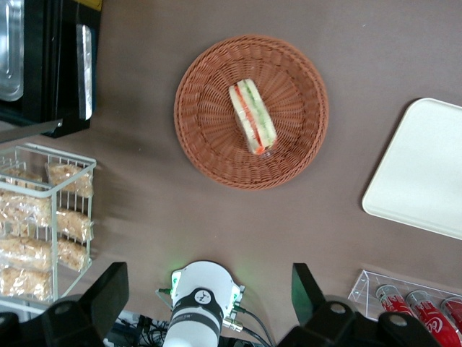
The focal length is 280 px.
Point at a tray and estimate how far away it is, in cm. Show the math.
Pixel: (425, 174)
Edges: (410, 225), (444, 102)
Size in the image = sqrt((444 - 410)**2 + (225 - 102)**2) = 128 px
True size ~ 27.5 cm
Distance from the camera = focal length * true size / size in the image = 280 * 27.5 / 128 = 60.2 cm
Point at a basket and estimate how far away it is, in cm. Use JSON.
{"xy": [209, 144], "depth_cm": 60.5}
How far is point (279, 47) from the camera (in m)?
0.486
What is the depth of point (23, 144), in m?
0.655
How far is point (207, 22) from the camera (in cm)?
53.2
